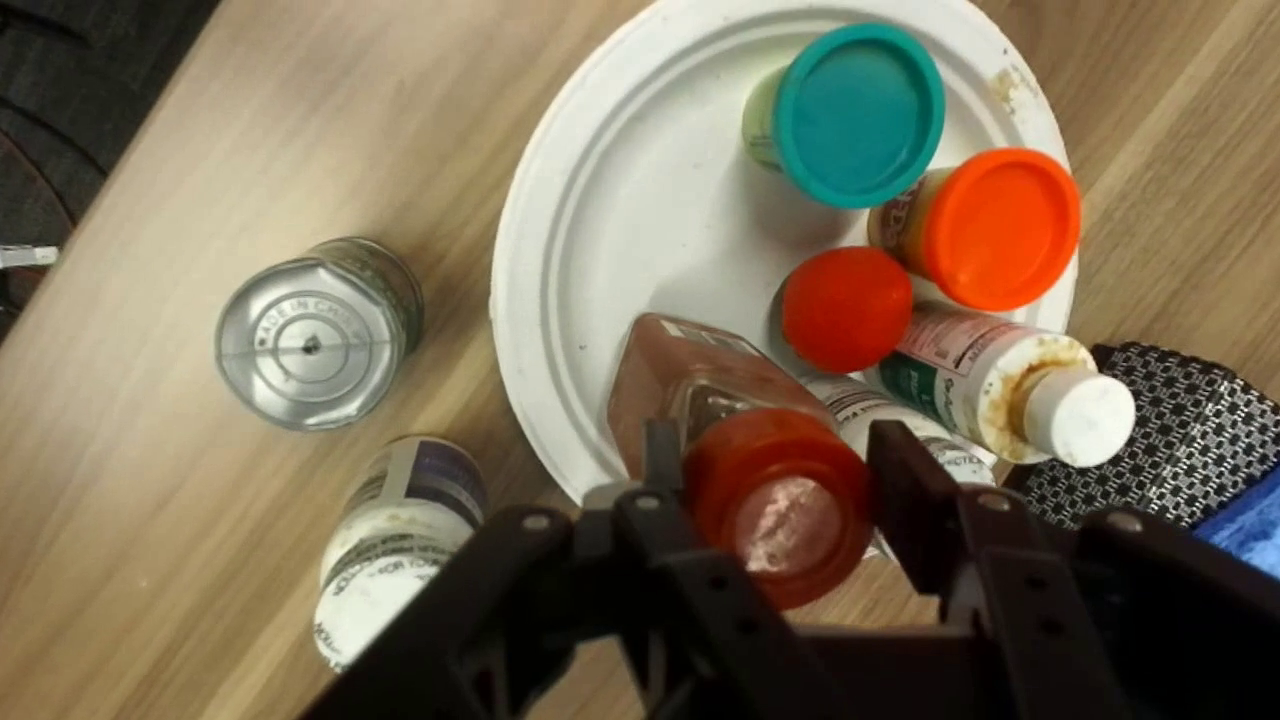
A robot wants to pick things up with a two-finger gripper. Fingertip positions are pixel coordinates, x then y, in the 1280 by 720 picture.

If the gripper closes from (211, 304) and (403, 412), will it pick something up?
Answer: Yes

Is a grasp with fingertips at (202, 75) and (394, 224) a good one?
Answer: No

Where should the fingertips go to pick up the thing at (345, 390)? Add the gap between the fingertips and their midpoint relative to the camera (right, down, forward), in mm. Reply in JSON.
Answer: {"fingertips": [[241, 243], [419, 402]], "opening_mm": 67, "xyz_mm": [-91, -11, 217]}

